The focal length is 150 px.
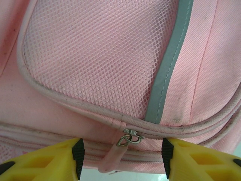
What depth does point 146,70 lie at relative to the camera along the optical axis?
9.0 cm

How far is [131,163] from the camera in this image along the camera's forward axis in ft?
0.333

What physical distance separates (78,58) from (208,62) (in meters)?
0.085

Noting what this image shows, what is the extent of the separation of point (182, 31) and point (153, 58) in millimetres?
26

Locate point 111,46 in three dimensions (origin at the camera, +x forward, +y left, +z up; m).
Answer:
(0.089, 0.005, 0.026)

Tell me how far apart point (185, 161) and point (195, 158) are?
0.012m

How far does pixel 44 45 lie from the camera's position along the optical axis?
0.275 ft

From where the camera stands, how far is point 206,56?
0.100 m

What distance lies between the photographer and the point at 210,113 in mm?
97

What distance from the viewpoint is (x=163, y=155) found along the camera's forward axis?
9.1cm

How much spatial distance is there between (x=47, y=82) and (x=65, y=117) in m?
0.027

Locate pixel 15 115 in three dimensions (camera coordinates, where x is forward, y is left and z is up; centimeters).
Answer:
(9.3, 6.7, -1.6)

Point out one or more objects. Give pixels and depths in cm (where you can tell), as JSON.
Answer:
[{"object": "grey strip", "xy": [167, 67], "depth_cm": 9.0}, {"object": "mesh pocket", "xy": [101, 52]}]

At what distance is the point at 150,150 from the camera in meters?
0.101

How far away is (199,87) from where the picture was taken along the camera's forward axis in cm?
9.8
